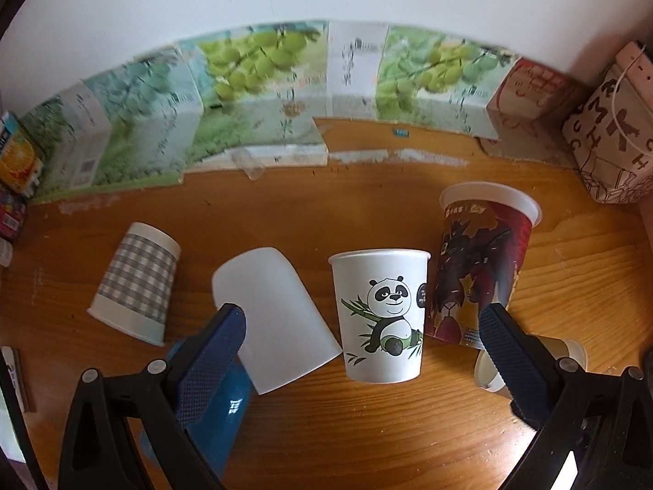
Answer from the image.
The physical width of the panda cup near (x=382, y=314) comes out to 0.056 meters.
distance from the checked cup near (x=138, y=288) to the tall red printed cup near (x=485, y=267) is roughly 0.246 meters
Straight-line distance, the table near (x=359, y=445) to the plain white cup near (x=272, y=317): 0.133 meters.
